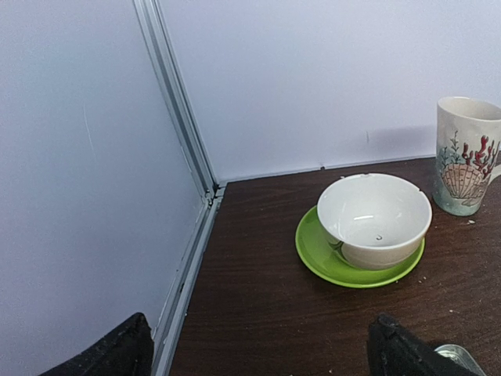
1. Left or right: where is the green saucer at (326, 262) relative to the jaws?
To bring the tool in line with the green saucer at (326, 262), nudge it right.
2. What's the depth to the green saucer at (326, 262)?
The camera is separated from the green saucer at (326, 262) by 0.273 metres.
